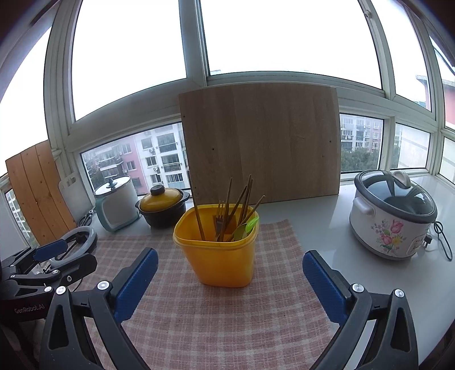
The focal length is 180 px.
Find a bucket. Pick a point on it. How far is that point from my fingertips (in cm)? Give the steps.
Where the fingertips would meet: at (230, 246), depth ≈ 12.9 cm
Bucket: at (218, 263), depth ≈ 28.1 cm
Forward = object depth − fingertip depth = 28.1 − 12.9 = 15.2 cm
Right of the fingertips ≈ -1.8 cm
Down from the fingertips ≈ 7.5 cm
Straight-line distance = √(forward² + right² + down²) = √(15.2² + (-1.8)² + 7.5²) = 17.0 cm
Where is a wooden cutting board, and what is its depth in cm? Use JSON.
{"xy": [277, 133], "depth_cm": 52.4}
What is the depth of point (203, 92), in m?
0.48
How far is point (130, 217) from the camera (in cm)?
58.2
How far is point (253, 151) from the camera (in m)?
0.55
